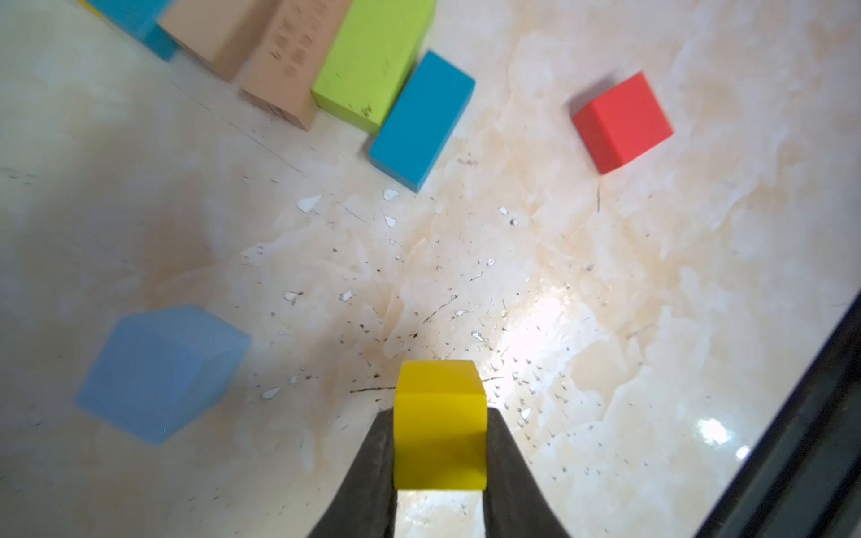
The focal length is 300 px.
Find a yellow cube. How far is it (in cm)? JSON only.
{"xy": [441, 404], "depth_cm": 7.7}
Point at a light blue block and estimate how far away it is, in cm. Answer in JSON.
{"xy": [417, 129], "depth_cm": 12.3}
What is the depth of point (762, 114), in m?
0.154
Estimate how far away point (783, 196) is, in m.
0.154
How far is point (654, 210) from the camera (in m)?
0.147
